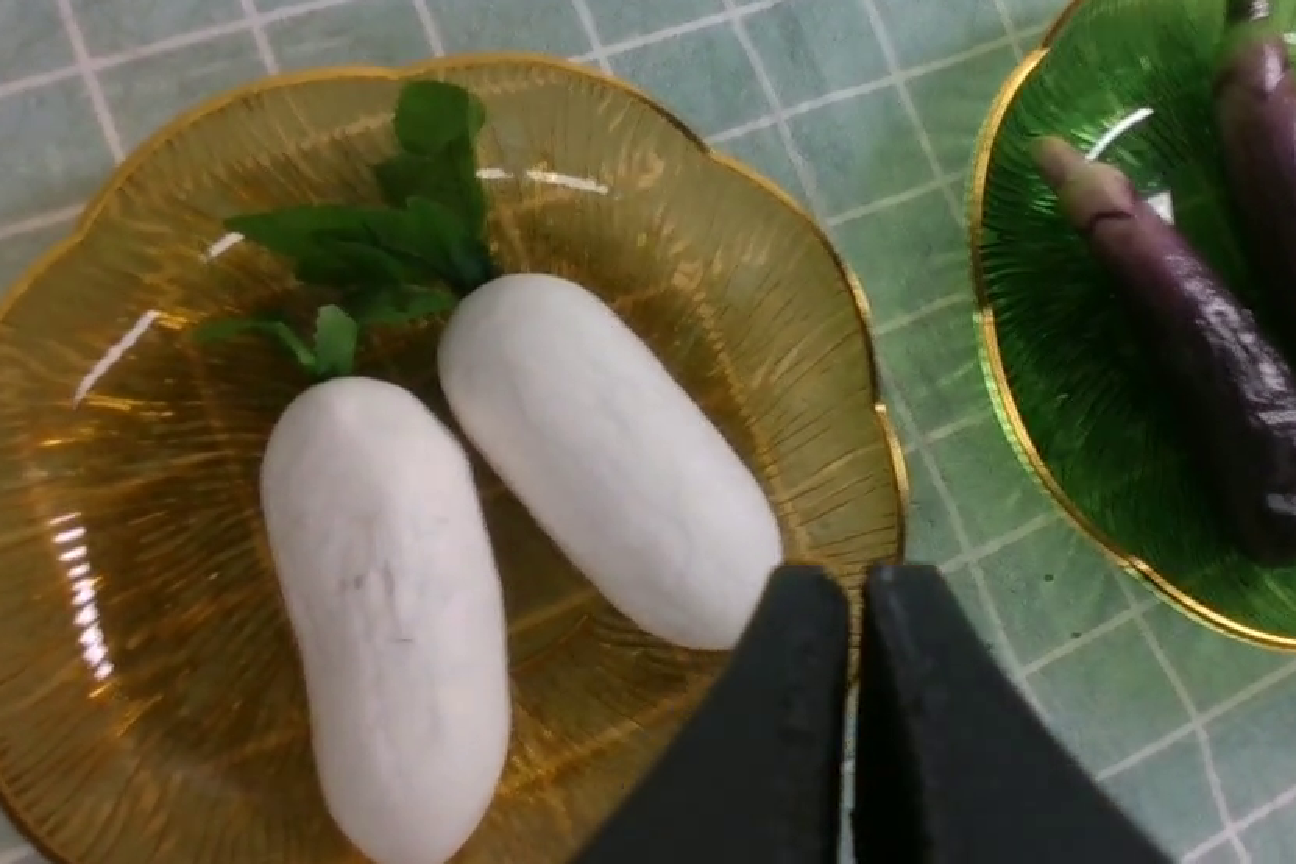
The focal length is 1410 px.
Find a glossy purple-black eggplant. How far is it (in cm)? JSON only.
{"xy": [1256, 429], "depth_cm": 44.8}
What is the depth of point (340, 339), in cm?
37.5
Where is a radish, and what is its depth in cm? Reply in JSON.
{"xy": [368, 487], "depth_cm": 34.9}
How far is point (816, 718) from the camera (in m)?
0.090
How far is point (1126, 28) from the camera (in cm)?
49.0
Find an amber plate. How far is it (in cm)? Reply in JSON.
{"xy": [119, 632], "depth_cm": 37.3}
